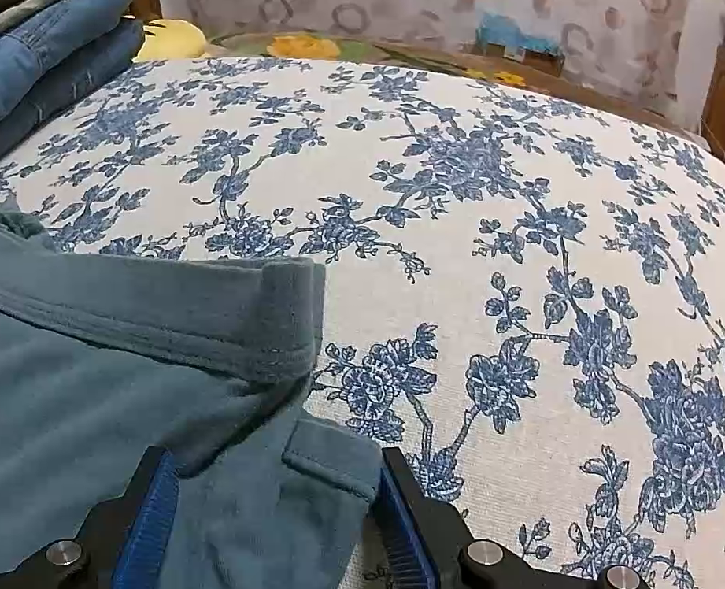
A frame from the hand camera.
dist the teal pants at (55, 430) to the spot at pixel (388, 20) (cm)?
The distance is about 213.7 centimetres.
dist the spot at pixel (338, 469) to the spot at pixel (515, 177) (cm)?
The distance is about 19.5 centimetres.
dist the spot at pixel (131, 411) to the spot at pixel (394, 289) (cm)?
The distance is about 10.6 centimetres.
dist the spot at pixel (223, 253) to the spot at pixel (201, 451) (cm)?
The distance is about 9.7 centimetres.
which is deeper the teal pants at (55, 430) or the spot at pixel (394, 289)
Farther: the spot at pixel (394, 289)
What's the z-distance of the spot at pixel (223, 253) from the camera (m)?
About 0.200 metres from the camera.
